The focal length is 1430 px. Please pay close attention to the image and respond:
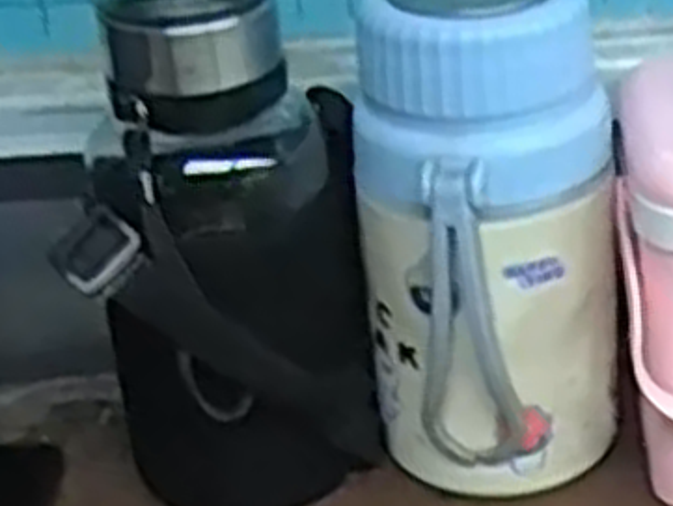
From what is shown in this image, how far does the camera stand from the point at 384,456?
22.61 inches

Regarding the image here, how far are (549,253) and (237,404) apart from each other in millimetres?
121

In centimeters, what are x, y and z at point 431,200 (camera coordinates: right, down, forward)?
(3.2, -1.7, 48.0)

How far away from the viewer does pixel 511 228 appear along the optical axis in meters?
0.494

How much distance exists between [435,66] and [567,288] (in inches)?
3.73

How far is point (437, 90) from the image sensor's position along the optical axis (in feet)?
1.591

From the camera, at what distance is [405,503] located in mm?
561

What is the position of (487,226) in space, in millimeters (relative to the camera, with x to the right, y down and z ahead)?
(52, -9, 489)

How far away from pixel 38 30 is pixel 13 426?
164 mm

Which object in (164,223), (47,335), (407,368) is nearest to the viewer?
(164,223)

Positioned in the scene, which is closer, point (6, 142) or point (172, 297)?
point (172, 297)

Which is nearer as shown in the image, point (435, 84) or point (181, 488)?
point (435, 84)

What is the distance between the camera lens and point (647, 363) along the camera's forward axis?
19.73 inches

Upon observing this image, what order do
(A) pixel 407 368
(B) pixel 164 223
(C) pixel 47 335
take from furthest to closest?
(C) pixel 47 335 > (A) pixel 407 368 > (B) pixel 164 223

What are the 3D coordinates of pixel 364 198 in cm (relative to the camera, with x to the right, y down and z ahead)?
(1.0, -2.0, 52.1)

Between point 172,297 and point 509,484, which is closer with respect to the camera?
point 172,297

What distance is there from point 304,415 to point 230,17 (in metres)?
0.137

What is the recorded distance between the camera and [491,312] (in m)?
0.506

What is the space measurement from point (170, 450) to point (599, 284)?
172 mm

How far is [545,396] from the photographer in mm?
532

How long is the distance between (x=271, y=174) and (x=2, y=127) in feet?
0.459

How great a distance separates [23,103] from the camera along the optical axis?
57.7 cm

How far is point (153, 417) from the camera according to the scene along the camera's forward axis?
1.781ft
